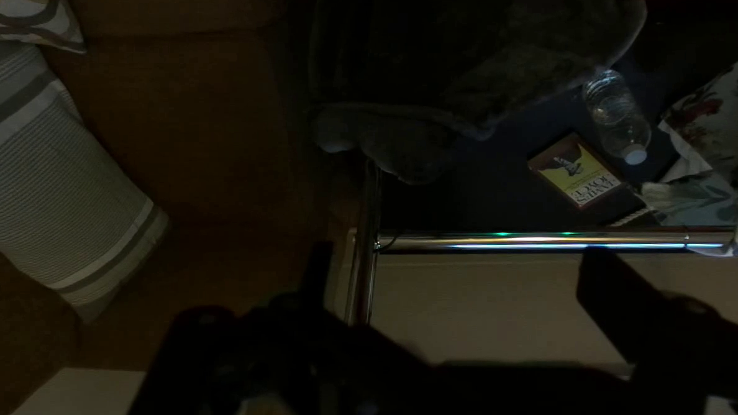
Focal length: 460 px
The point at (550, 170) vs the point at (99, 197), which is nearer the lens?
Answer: the point at (550, 170)
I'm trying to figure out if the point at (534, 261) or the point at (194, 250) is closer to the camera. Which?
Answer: the point at (194, 250)
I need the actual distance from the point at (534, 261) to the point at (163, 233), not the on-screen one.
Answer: approx. 1141 mm
